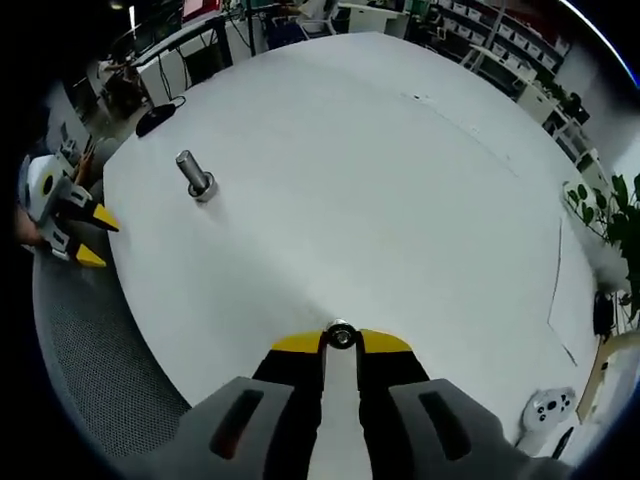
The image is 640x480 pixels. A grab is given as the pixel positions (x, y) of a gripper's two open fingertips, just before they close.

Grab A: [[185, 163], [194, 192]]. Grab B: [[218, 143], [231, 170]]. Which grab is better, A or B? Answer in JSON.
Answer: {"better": "A", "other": "misses"}

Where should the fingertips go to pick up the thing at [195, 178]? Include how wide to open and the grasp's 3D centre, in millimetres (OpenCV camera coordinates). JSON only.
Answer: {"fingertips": [[175, 187], [215, 162]], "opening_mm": 55, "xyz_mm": [-151, -71, 190]}

